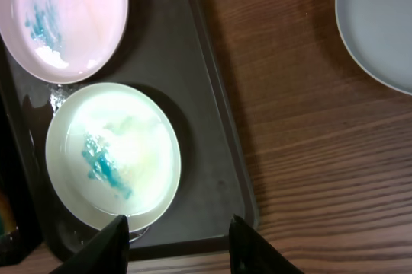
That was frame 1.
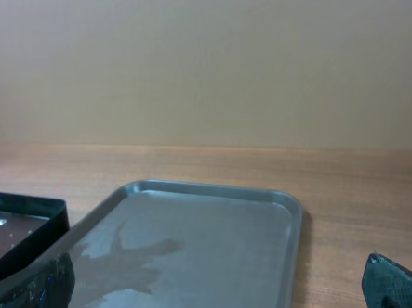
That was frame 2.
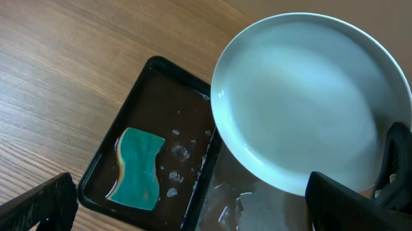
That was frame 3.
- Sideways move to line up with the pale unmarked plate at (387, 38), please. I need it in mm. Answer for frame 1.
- 193 millimetres to the right
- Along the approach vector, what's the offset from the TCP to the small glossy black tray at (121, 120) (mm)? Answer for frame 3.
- 268 millimetres
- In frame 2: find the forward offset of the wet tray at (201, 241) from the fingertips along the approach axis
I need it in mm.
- 232 millimetres
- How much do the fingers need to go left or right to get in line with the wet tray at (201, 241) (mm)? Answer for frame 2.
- 22 millimetres to the left
